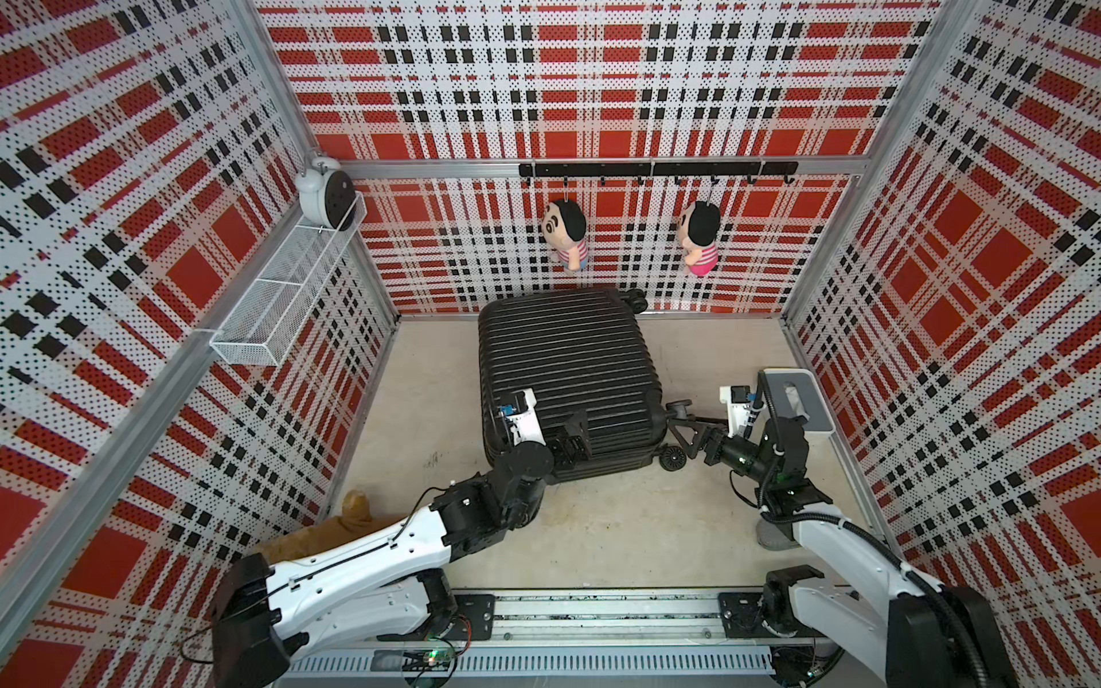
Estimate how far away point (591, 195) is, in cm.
99.3
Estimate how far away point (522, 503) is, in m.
0.548
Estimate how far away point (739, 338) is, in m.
1.203
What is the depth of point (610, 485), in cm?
88.9
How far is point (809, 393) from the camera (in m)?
1.011
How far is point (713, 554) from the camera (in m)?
0.821
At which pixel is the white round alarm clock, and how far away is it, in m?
(328, 196), 0.791 m
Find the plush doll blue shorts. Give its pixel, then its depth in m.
(565, 223), 0.930 m
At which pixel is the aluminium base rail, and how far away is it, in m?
(472, 632), 0.730 m
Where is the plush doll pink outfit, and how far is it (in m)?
(699, 224), 0.957 m
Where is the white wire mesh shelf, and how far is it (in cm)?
(261, 329), 69.7 cm
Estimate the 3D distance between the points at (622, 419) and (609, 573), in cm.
30.4
